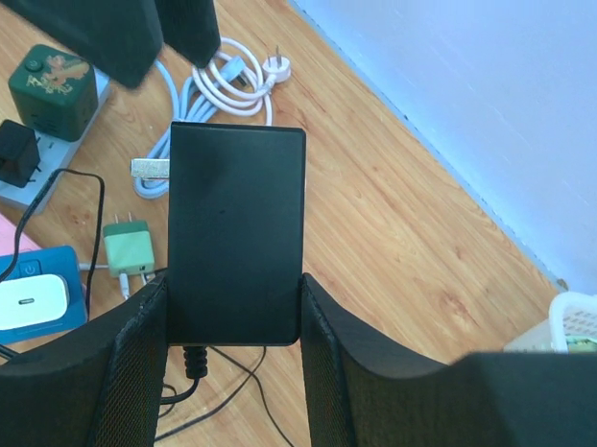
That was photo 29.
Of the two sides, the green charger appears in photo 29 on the left.
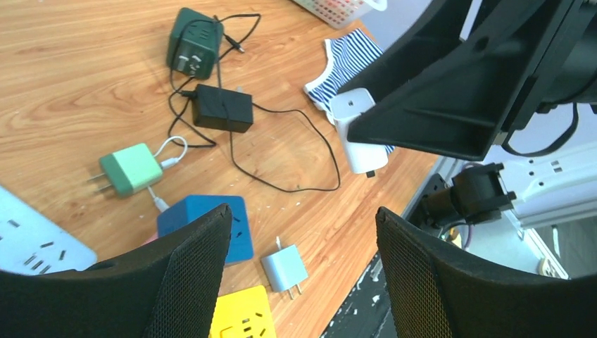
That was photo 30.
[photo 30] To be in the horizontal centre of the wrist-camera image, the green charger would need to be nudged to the right.
